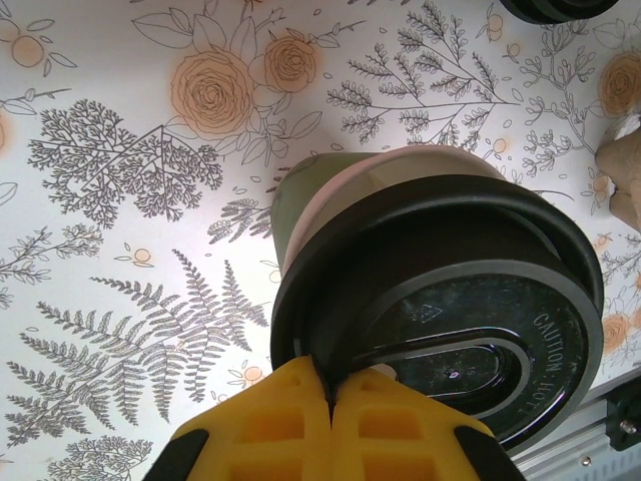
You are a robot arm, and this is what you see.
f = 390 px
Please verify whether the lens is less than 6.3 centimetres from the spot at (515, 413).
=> No
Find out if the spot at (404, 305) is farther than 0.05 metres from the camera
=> Yes
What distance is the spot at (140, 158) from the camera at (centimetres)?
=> Approximately 19 centimetres
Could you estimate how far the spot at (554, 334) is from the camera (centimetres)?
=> Approximately 9 centimetres
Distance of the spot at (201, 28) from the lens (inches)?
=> Approximately 7 inches
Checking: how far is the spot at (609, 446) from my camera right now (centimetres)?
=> Approximately 38 centimetres
